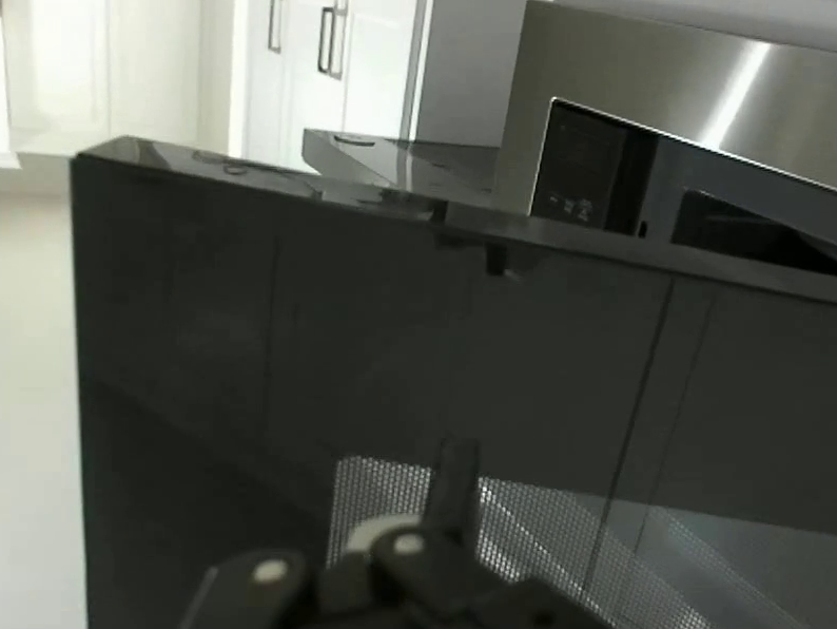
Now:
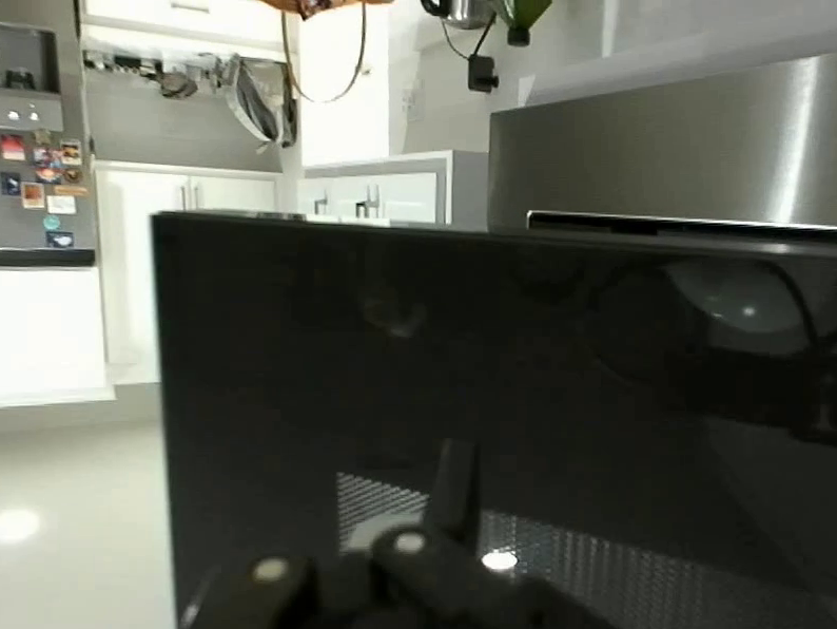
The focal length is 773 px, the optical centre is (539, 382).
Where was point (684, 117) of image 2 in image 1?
[700, 61]
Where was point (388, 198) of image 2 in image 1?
[359, 11]
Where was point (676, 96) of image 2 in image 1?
[696, 42]
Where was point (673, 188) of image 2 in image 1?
[681, 115]
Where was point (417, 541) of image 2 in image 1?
on the gripper
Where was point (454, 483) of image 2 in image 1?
on the gripper
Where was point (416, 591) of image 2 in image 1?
on the gripper
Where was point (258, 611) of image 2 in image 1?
on the gripper
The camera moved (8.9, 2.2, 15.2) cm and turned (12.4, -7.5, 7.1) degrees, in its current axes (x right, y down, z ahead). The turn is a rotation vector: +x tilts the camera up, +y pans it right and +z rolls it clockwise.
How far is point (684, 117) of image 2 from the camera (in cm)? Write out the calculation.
In image 1: (700, 61)
Lens distortion: small
Without the rotation = (700, 61) rotated by (-12.4, 7.5, -7.1) degrees = (765, 214)
Shift in y = 214 − 117 = 97 px
Pixels from centre = 214 − 382 = -168 px
Depth = (focal length × move down − pixels from centre × move ahead) ÷ shift = (773 × 2.2 − (-168) × 15.2) ÷ 97 = (1700.6 − (-2553.6)) ÷ 97 = 4254.2 ÷ 97 = 43.9 cm
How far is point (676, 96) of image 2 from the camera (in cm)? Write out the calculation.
In image 1: (696, 42)
Lens distortion: small
Without the rotation = (696, 42) rotated by (-12.4, 7.5, -7.1) degrees = (758, 198)
Shift in y = 198 − 96 = 102 px
Pixels from centre = 198 − 382 = -184 px
Depth = (focal length × move down − pixels from centre × move ahead) ÷ shift = (773 × 2.2 − (-184) × 15.2) ÷ 102 = (1700.6 − (-2796.8)) ÷ 102 = 4497.4 ÷ 102 = 44.1 cm
